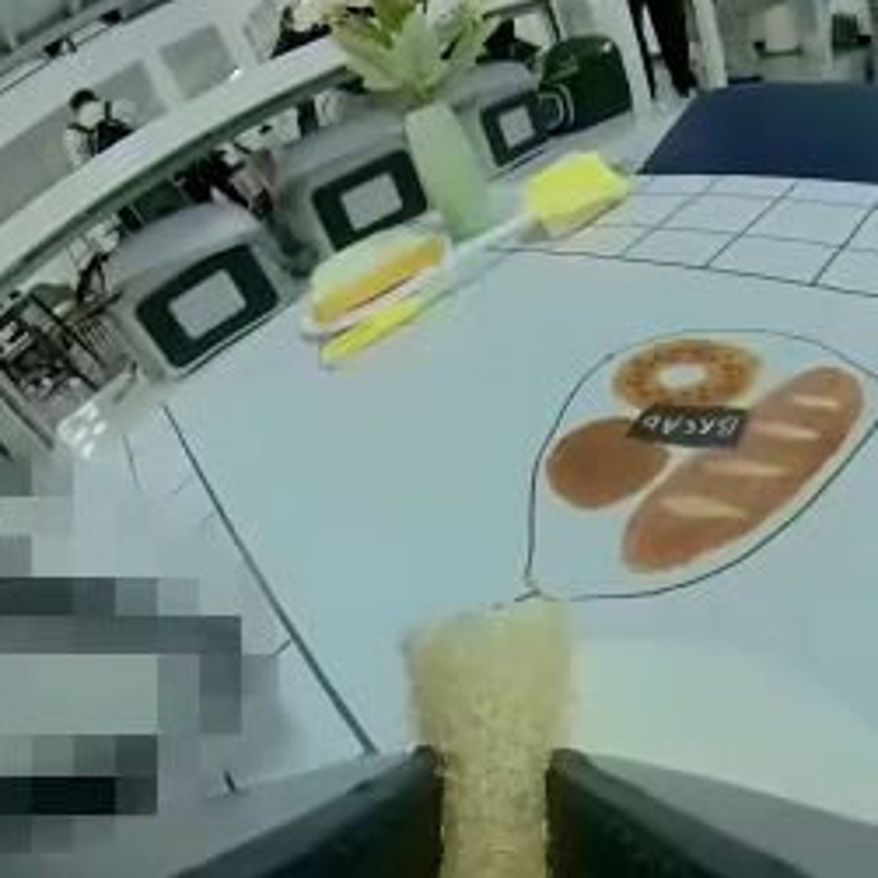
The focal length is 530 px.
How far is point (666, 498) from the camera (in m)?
0.19
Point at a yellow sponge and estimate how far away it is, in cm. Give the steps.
Position in the image: (383, 264)
Edge pixels: (312, 301), (432, 235)
Size in pixels = √((432 - 312)² + (301 - 235)²) = 137 px
Actual size ≈ 11.0 cm
Distance = focal length · actual size / size in pixels = 530 · 11.0 / 137 = 42.6 cm
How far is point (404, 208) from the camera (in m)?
1.01
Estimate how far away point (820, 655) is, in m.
0.13
